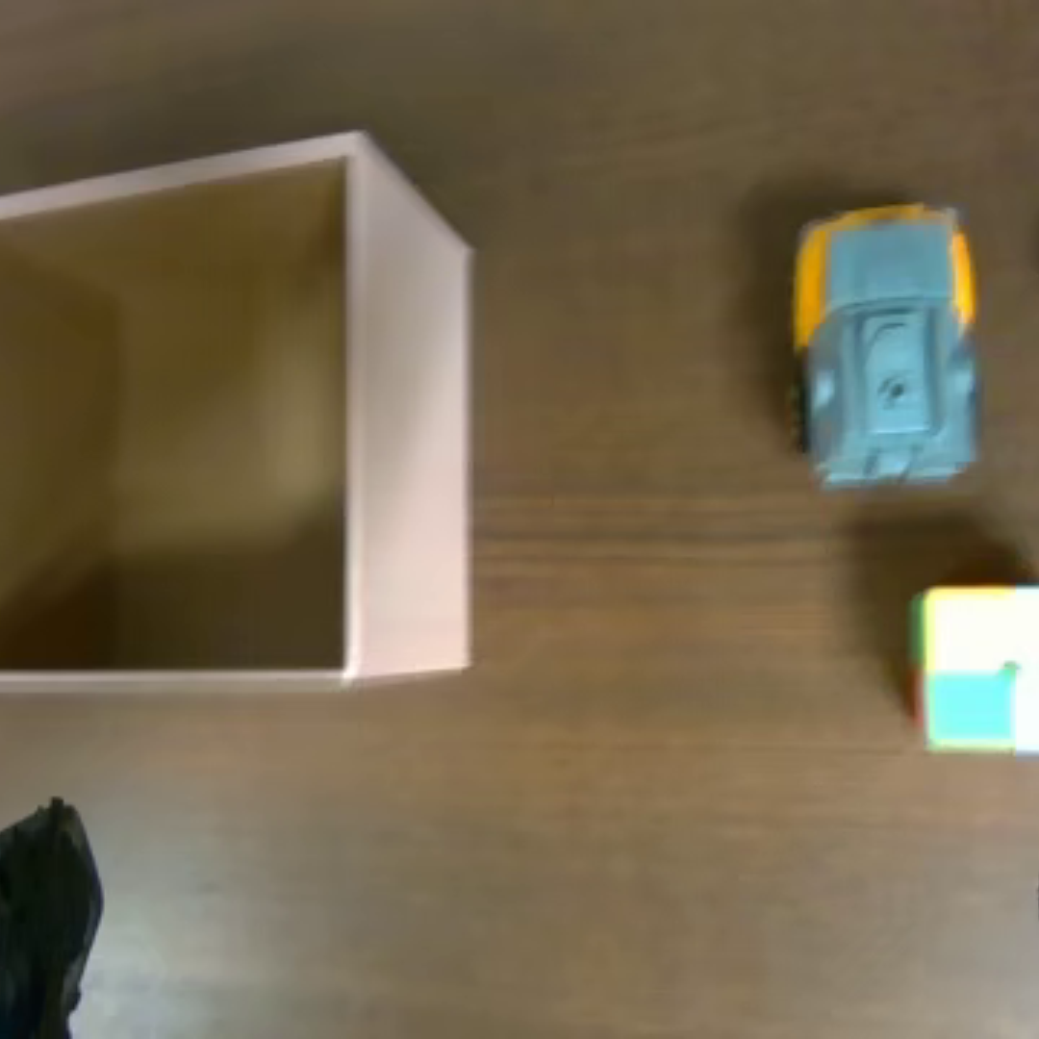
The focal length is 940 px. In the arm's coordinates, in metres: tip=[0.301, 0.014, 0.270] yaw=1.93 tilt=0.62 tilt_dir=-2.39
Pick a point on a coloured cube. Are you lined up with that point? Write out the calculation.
Coloured cube: at (1011, 671)
Spot straight below the gripper: (738, 702)
Error right in the picture ≈ 0.088 m
Error up in the picture ≈ 0.014 m
Picture right, in the arm's axes = (cos(yaw), sin(yaw)) = (cos(1.93), sin(1.93)) = (-0.352, 0.936)
Picture up, in the arm's axes = (-sin(yaw), cos(yaw)) = (-0.936, -0.352)
Move = error right × picture right + error up × picture up = 0.088 × (-0.352, 0.936) + 0.014 × (-0.936, -0.352) = (-0.044, 0.077) m
New position = tip + move = (0.301, 0.014) + (-0.044, 0.077) = (0.257, 0.091) m
Distance to move = √((-0.044)² + 0.077²) = 0.089 m
Lined up (within 0.02 m)? 0.089 ≥ 0.02, so no
